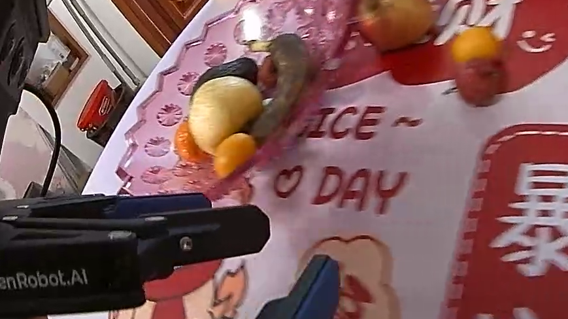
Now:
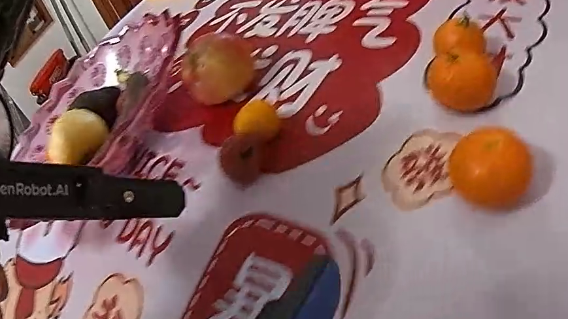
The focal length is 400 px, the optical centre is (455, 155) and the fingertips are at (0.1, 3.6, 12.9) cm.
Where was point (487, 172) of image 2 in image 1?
out of view
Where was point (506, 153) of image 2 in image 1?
out of view
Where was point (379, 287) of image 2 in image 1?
out of view
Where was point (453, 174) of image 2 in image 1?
out of view
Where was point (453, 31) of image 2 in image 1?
out of view
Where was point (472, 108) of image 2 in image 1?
out of view
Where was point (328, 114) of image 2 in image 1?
[539, 36]
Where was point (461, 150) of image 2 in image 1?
out of view
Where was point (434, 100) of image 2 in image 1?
out of view
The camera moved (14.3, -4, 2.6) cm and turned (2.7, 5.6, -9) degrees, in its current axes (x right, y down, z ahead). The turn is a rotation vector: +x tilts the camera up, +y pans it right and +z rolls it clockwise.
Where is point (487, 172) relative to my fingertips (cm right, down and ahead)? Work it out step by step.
Match in image 1: out of view, so can't triangulate
Estimated depth ≈ 20.0 cm
Right of the camera = (x - centre x) × depth / focal length = (487 - 455) × 20.0 / 400 = 1.6 cm
Down from the camera = (y - centre y) × depth / focal length = (172 - 155) × 20.0 / 400 = 0.8 cm
Offset = (right, down, depth) - fingertips = (1.6, 0.8, 20.0) - (0.1, 3.6, 12.9) = (1.5, -2.8, 7.1) cm
Would closing now pinch that exact spot? no
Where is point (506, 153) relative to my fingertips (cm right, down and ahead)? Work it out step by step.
Match in image 1: out of view, so can't triangulate
Estimated depth ≈ 20.1 cm
Right of the camera = (x - centre x) × depth / focal length = (506 - 455) × 20.1 / 400 = 2.6 cm
Down from the camera = (y - centre y) × depth / focal length = (153 - 155) × 20.1 / 400 = -0.1 cm
Offset = (right, down, depth) - fingertips = (2.6, -0.1, 20.1) - (0.1, 3.6, 12.9) = (2.5, -3.7, 7.2) cm
Would closing now pinch that exact spot? no
